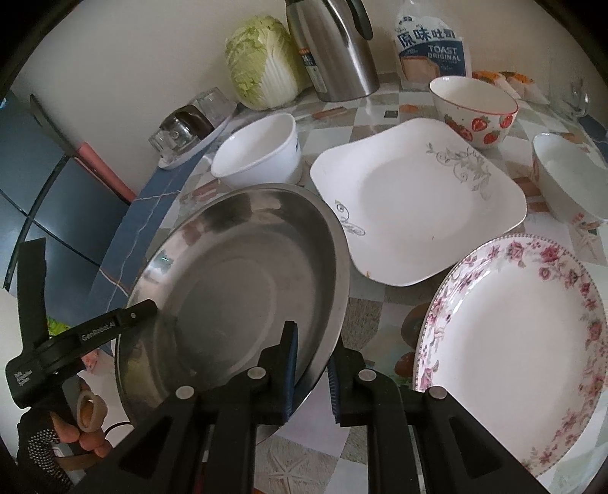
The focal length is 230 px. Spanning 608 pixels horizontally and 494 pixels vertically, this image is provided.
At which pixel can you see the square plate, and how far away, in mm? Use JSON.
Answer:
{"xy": [414, 201], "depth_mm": 190}

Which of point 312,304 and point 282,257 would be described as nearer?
point 312,304

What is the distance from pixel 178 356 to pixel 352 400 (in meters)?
0.171

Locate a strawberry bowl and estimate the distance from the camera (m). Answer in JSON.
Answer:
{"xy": [475, 110], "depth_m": 0.146}

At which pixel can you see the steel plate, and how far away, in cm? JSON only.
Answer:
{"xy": [243, 289], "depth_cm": 18.5}

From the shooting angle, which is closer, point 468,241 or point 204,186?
point 468,241

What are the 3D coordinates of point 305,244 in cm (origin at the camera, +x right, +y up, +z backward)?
(-0.2, 1.8, -17.6)

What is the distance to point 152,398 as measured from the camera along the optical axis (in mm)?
144

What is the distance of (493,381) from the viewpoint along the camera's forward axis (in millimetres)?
107

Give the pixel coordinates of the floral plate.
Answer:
(513, 342)

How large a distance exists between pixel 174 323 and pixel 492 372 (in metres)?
0.272

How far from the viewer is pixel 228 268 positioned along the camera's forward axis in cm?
20.3

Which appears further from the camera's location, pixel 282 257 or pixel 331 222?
pixel 282 257

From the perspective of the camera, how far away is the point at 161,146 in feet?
1.632

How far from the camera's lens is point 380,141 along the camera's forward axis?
21.7cm

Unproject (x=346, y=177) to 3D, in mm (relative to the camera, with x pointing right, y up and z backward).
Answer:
(38, 90, -219)

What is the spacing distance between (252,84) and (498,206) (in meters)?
0.435

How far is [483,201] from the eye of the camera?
157 mm

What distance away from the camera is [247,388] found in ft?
0.233

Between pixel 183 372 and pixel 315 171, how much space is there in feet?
0.726

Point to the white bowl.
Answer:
(258, 152)

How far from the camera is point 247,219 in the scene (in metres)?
0.210
